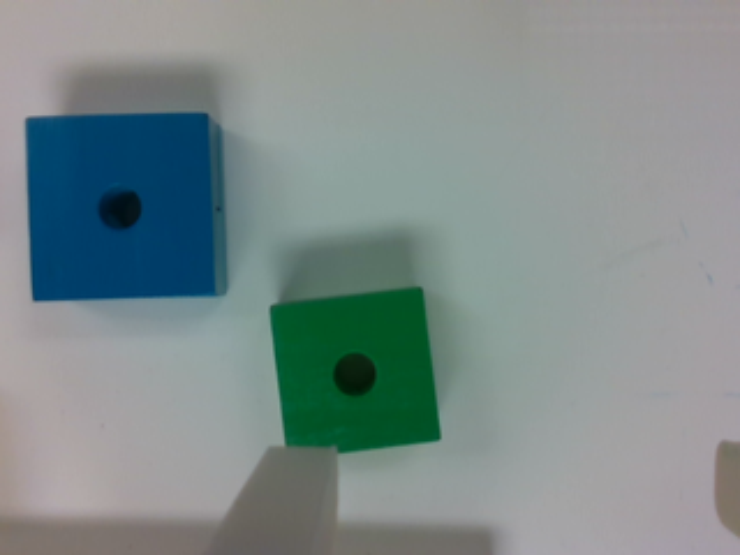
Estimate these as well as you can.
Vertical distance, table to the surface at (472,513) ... 0.000 m
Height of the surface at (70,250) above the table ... 0.029 m
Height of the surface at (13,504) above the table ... 0.000 m
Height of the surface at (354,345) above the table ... 0.030 m
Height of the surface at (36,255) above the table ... 0.028 m
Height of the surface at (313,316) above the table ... 0.030 m
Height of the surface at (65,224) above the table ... 0.029 m
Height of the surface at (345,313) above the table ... 0.030 m
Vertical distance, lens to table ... 0.298 m
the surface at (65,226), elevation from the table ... 0.029 m
